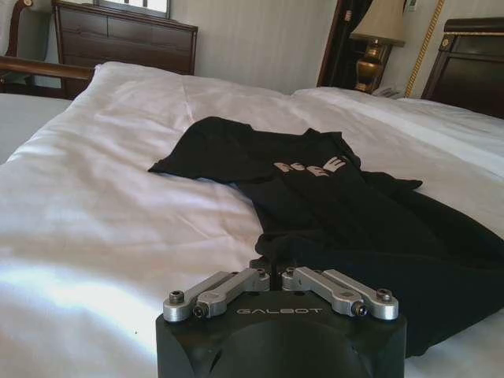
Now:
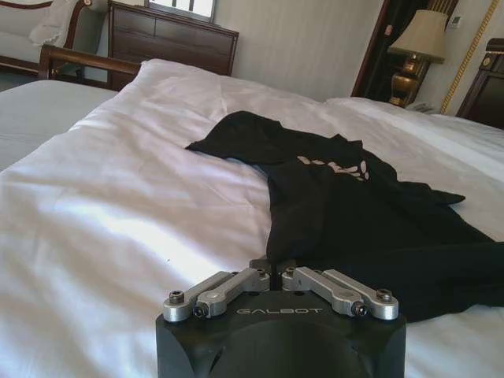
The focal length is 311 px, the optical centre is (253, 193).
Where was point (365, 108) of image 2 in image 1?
[334, 98]
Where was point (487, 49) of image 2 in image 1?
[445, 30]
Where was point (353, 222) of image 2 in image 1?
[346, 240]
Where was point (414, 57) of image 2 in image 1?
[376, 41]
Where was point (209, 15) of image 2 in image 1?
[164, 10]
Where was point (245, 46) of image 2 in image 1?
[205, 41]
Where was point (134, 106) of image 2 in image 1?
[86, 122]
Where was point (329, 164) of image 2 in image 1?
[309, 168]
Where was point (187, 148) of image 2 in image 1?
[150, 170]
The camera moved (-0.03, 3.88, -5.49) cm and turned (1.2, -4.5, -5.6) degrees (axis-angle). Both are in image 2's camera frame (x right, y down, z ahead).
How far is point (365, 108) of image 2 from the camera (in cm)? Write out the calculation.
In image 1: (334, 98)
Lens distortion: small
Corrected for the turn = (334, 98) rotated by (-1.2, 4.5, 5.6) degrees = (369, 112)
Parallax in x = 369 - 365 = 4 px, too small to triangulate
Estimated depth ≈ 162.4 cm
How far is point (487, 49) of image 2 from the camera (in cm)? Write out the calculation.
In image 1: (445, 30)
Lens distortion: small
Corrected for the turn = (445, 30) rotated by (-1.2, 4.5, 5.6) degrees = (494, 51)
Parallax in x = 494 - 487 = 7 px, too small to triangulate
Estimated depth ≈ 200.7 cm
